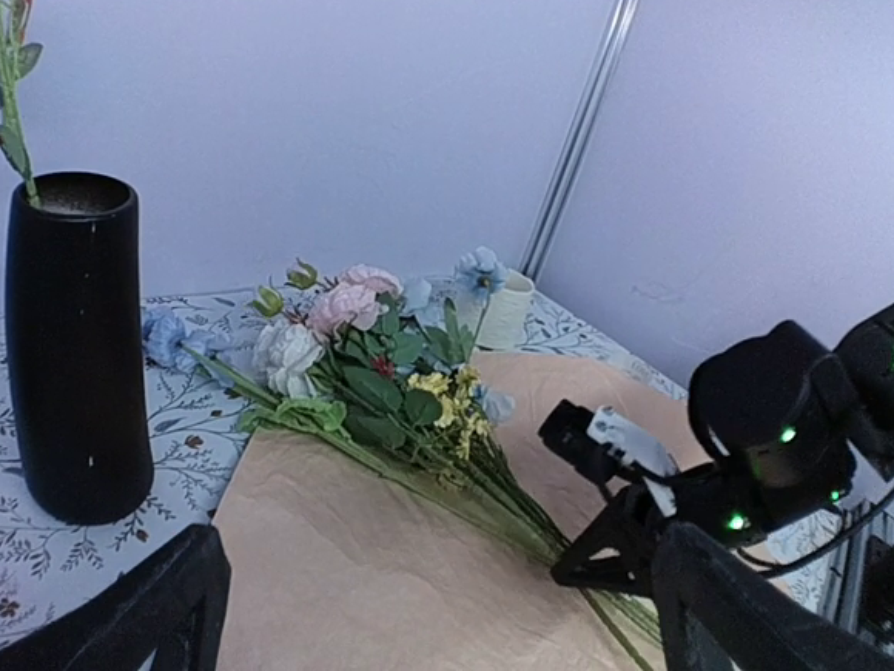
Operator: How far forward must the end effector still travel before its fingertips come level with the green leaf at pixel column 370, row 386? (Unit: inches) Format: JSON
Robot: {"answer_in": 11.3}
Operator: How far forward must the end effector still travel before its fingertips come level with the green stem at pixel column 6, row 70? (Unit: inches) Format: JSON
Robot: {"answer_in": 5.7}
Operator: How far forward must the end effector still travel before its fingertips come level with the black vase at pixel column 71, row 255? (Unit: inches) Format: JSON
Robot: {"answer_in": 5.1}
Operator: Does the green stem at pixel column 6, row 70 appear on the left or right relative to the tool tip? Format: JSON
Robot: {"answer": "left"}
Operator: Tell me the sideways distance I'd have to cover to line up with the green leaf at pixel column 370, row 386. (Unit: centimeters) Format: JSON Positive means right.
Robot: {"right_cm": -5.7}
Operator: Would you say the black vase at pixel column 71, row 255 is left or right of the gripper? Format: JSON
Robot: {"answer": "left"}
